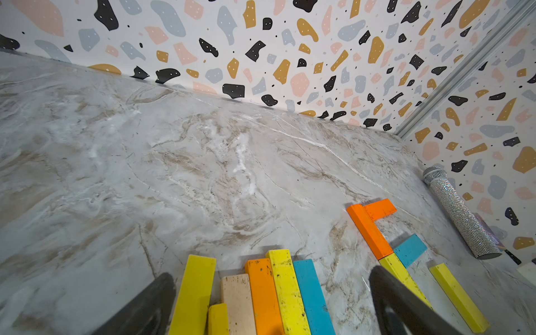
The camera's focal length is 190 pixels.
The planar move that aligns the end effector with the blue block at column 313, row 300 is 5.6 centimetres to the right and 13.0 centimetres down.
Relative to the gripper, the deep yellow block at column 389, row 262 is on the right.
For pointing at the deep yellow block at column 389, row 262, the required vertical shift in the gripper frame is down.
